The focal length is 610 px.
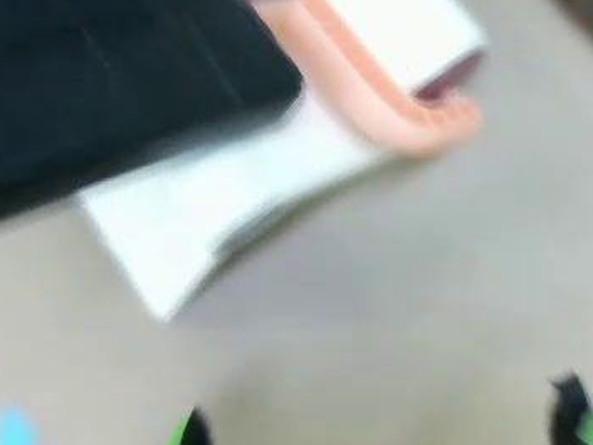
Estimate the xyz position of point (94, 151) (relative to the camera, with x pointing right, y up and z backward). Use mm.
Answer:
(-38, 13, -109)

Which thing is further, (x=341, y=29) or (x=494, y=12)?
(x=494, y=12)

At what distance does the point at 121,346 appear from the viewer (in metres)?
0.24

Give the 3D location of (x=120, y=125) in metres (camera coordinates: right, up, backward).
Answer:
(-0.034, 0.019, -0.114)

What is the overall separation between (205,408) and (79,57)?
0.16 metres

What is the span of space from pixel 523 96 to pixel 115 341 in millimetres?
194

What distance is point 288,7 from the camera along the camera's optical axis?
178 millimetres

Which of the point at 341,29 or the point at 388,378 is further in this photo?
the point at 388,378

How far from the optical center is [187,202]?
0.15m

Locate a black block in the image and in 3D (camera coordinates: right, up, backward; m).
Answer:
(74,56), at (-0.045, 0.033, -0.116)

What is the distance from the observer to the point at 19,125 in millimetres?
102

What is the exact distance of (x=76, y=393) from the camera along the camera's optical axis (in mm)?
245

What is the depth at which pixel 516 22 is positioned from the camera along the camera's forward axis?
9.12 inches

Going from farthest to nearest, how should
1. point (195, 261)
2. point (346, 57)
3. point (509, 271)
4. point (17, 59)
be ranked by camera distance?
point (509, 271) > point (195, 261) > point (346, 57) > point (17, 59)

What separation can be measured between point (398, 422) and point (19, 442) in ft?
0.55

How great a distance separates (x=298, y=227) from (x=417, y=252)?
47mm

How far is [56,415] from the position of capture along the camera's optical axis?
0.805 feet

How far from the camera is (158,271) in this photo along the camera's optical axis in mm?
223
